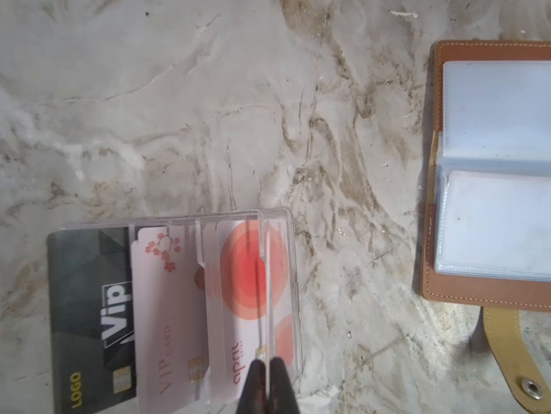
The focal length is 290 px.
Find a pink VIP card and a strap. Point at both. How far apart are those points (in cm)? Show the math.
Pink VIP card: pixel (168, 279), depth ≈ 14.9 cm
Strap: pixel (531, 391), depth ≈ 15.3 cm
Gap in the image plane ≈ 20.2 cm
Depth gap = 15.3 − 14.9 = 0.4 cm
Distance = √(gap in the image plane² + depth gap²) = √(20.2² + 0.4²) = 20.2 cm
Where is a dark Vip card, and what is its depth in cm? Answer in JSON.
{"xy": [89, 256], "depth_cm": 14.3}
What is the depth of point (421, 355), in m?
0.187
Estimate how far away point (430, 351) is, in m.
0.187
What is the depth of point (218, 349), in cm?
14.9
